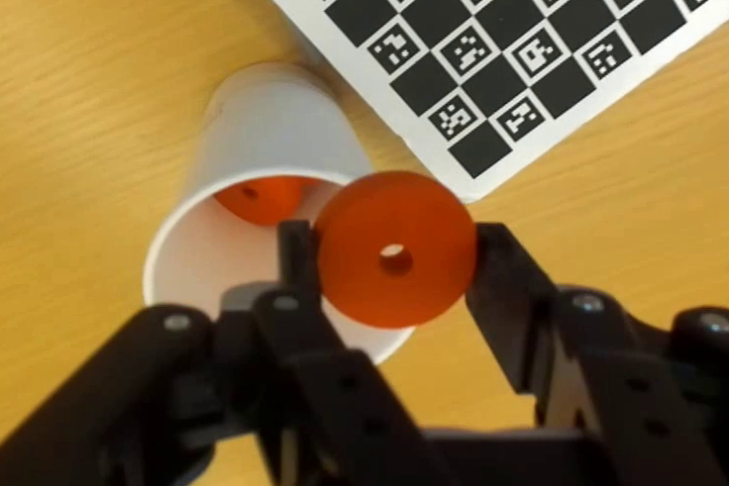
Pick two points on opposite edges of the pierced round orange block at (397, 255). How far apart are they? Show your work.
True size ≈ 3.6 cm
Endpoints: (390, 171), (404, 327)
Size in pixels = √((404 - 390)² + (327 - 171)²) = 157 px
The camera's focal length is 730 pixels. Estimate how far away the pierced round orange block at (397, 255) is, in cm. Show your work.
Depth = focal length × true size / size in pixels = 730 × 3.6 / 157 = 16.7 cm
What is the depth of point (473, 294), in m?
0.165
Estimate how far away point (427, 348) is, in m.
0.390
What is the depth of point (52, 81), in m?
0.302
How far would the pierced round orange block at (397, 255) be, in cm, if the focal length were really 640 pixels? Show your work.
Depth = focal length × true size / size in pixels = 640 × 3.6 / 157 = 14.7 cm
